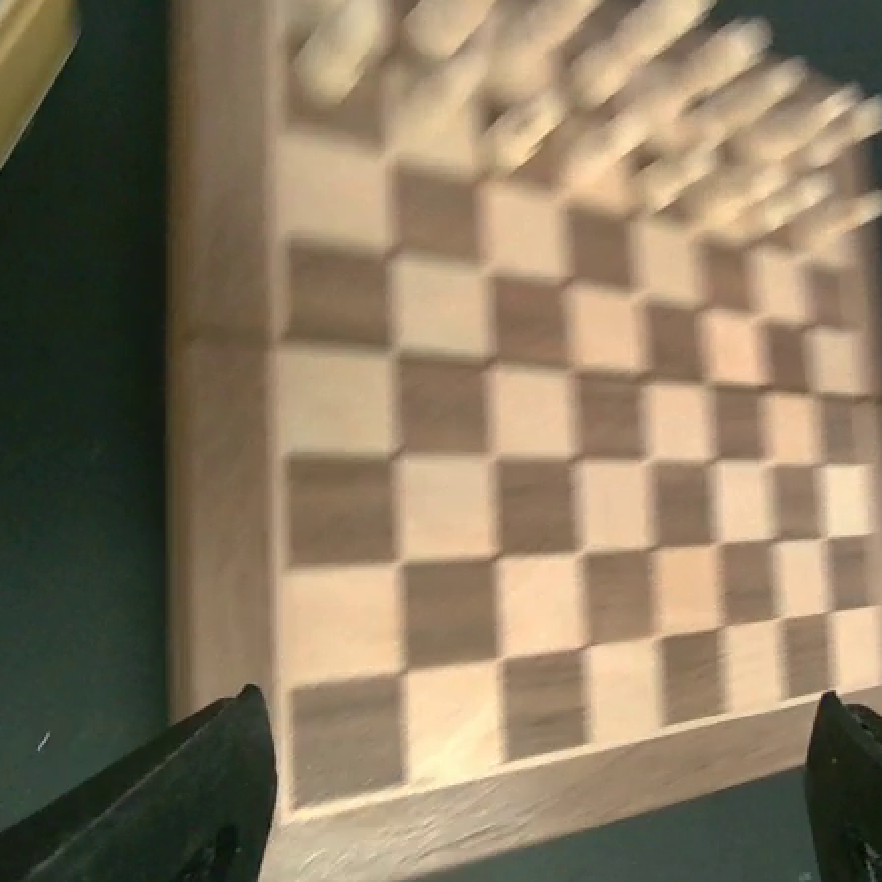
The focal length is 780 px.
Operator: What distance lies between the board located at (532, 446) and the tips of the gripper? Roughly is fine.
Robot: 15 centimetres
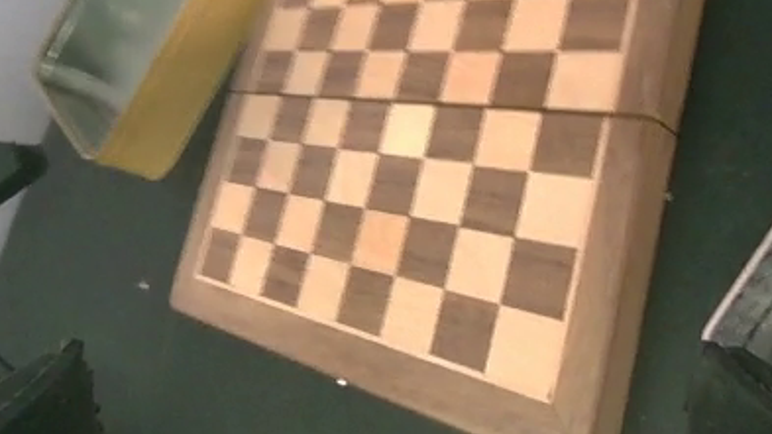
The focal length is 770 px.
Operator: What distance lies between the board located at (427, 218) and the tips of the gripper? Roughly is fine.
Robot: 28 centimetres
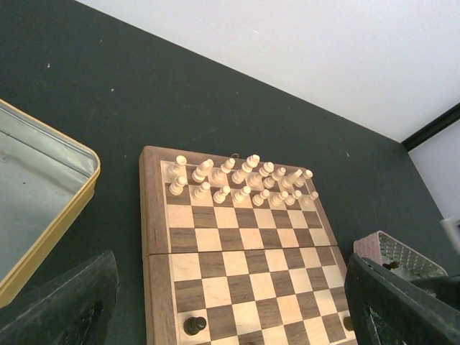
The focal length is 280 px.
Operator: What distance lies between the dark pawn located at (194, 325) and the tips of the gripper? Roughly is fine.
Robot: 19 centimetres
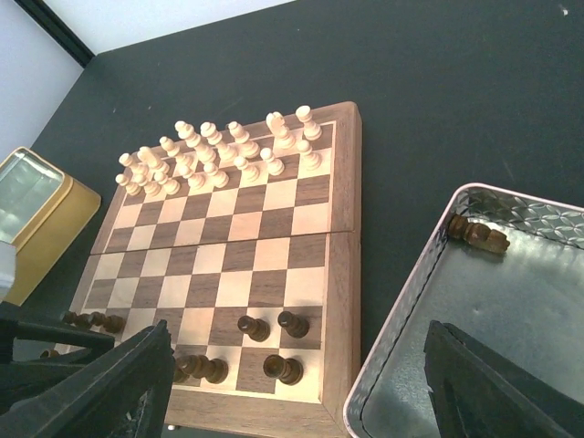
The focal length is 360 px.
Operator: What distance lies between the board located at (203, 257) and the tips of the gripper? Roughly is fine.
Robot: 24 centimetres
